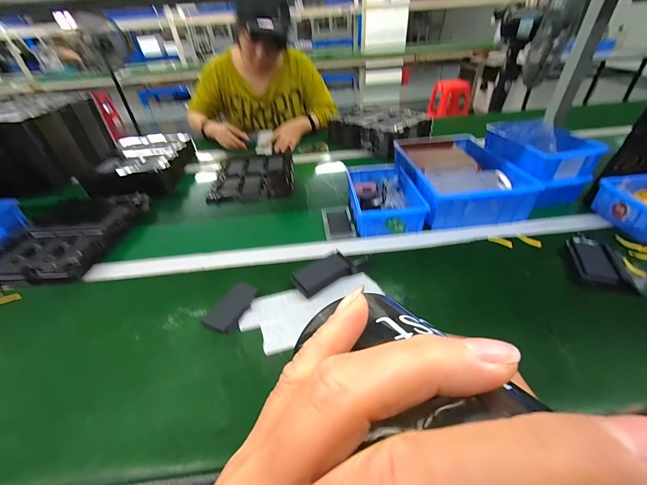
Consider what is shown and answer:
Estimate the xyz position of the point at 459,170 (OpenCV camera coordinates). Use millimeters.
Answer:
(284, -150, 597)

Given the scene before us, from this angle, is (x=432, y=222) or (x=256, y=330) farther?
(x=432, y=222)

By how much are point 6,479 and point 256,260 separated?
0.372 m

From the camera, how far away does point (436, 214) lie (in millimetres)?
549

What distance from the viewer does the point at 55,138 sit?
2.672 feet

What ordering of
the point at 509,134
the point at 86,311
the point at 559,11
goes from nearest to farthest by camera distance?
the point at 86,311, the point at 509,134, the point at 559,11

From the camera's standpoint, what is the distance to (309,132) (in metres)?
1.073

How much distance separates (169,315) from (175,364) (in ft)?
0.280

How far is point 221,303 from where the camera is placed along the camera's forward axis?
0.446 metres

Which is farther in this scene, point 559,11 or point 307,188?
point 559,11

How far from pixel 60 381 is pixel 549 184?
0.896m

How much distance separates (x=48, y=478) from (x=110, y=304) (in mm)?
230

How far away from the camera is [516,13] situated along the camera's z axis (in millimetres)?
1189

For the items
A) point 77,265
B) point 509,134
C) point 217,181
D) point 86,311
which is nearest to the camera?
point 86,311

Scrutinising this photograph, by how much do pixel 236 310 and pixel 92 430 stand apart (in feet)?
0.656

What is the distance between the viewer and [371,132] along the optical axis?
0.884m

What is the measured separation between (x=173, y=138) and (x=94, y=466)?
0.903 m

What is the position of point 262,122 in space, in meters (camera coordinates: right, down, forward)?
(-0.241, -0.475, 1.125)

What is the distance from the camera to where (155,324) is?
0.423 m

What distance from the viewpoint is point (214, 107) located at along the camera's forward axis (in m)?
1.106

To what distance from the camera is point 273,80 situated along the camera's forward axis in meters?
1.086

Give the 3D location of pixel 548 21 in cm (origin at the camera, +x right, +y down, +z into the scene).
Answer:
(91.8, -90.5, 116.8)

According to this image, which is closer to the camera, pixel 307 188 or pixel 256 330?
pixel 256 330
